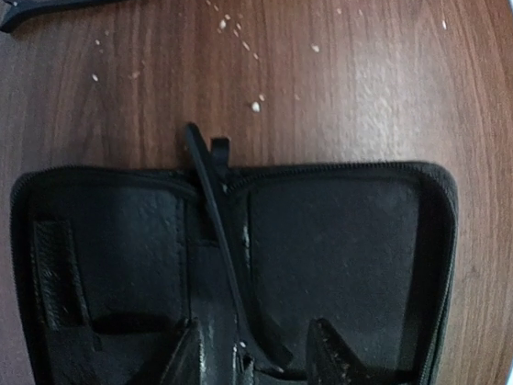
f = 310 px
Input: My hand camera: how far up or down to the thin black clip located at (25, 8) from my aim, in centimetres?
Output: 12.4 centimeters up
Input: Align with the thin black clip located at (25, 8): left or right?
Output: Left
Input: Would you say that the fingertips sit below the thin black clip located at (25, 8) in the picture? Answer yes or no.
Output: Yes
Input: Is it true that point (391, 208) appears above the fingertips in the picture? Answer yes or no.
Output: Yes
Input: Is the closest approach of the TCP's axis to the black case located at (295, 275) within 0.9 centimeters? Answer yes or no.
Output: No
